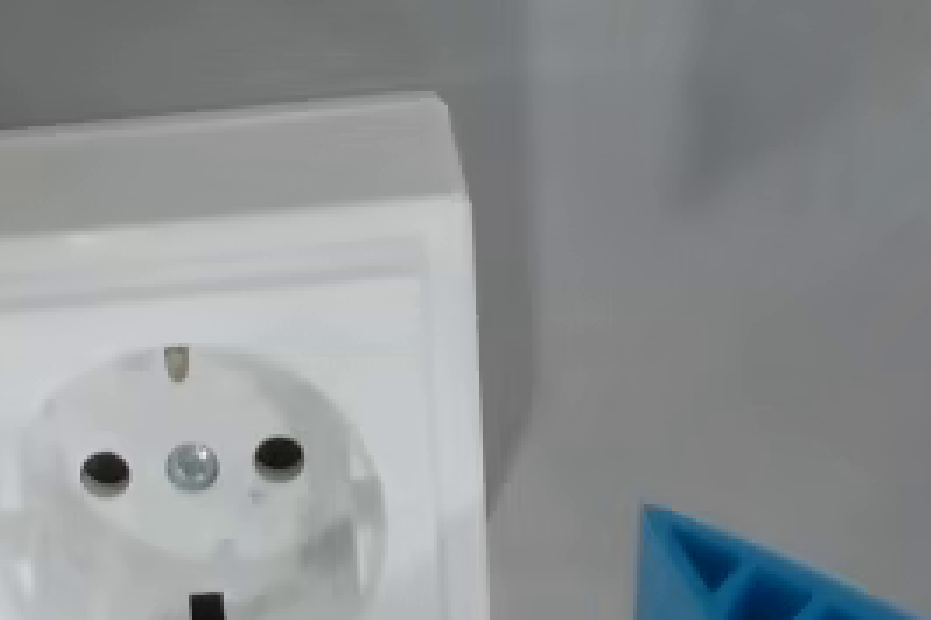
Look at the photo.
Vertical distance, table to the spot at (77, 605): 41 millimetres
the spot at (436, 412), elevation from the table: 48 millimetres
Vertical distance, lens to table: 248 millimetres
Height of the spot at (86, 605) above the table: 41 millimetres
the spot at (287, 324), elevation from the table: 48 millimetres
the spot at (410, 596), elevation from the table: 46 millimetres
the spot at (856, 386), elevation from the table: 0 millimetres
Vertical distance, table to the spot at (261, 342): 48 millimetres
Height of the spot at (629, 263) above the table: 0 millimetres
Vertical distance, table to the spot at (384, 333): 48 millimetres
